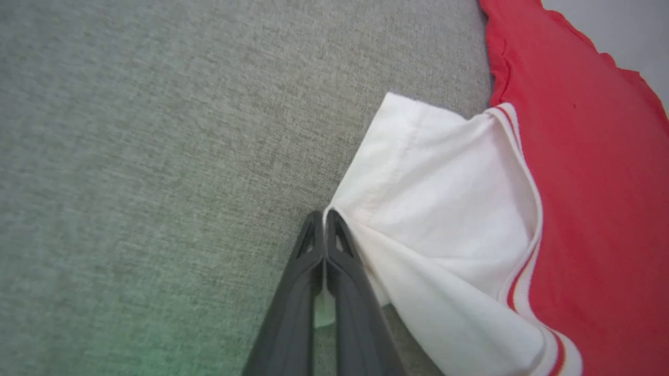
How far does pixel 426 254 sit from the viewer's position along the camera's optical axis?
4.27 inches

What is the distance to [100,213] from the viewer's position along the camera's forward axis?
78 mm

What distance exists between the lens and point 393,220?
0.11 meters

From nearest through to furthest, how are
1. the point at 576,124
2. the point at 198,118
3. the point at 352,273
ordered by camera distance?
the point at 352,273, the point at 198,118, the point at 576,124

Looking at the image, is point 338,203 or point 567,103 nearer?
point 338,203

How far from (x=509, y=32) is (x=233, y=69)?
0.598ft

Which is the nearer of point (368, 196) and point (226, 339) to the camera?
point (226, 339)

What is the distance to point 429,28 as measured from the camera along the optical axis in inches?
5.88

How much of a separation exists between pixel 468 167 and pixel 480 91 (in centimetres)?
4.9

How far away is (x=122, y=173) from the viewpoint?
8.1 centimetres

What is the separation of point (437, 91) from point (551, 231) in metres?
0.10

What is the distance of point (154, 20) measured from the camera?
97mm

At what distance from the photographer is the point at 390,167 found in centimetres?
11.2

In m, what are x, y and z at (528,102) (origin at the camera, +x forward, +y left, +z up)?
(0.158, -0.122, 0.050)

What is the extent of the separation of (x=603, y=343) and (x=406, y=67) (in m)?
0.17

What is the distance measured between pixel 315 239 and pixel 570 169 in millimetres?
174

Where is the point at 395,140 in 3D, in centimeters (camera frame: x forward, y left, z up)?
(11.6, -2.8, 1.9)

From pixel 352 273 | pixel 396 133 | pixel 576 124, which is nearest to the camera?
pixel 352 273

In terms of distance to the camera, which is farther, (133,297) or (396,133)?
(396,133)

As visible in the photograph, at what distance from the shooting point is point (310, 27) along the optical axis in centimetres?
11.9

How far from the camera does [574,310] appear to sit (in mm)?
126

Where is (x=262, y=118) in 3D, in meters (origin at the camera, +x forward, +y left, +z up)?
(0.099, 0.027, 0.024)

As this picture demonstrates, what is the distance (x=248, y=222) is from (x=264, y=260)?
14 millimetres
